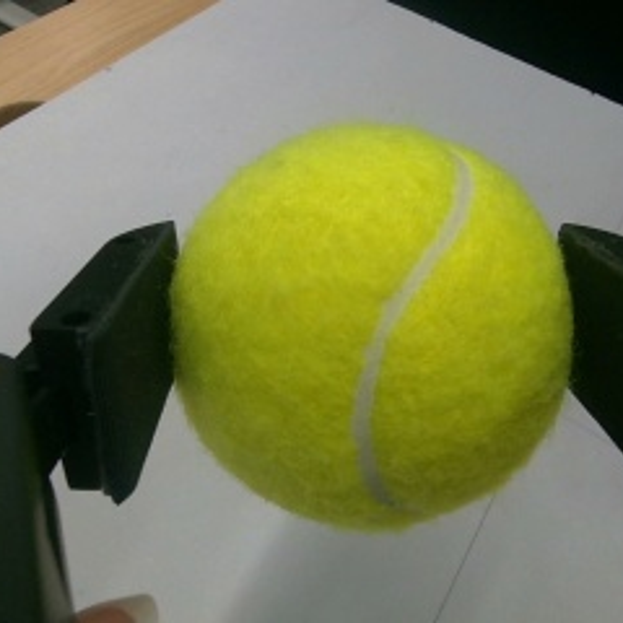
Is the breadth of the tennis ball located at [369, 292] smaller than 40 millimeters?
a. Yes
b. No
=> b
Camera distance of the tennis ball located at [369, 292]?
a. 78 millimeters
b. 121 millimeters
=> a
